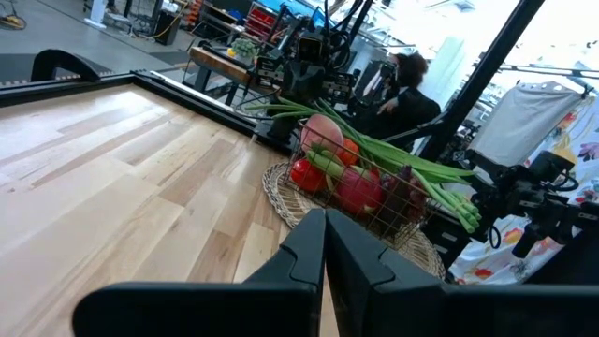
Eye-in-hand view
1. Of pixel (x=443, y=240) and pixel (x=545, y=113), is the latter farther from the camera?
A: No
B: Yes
B
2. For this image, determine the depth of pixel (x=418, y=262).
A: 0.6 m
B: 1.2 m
A
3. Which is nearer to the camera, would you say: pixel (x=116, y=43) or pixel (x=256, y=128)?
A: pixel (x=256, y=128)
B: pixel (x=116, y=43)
A
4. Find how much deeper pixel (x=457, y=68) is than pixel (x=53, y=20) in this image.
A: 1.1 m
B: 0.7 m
A
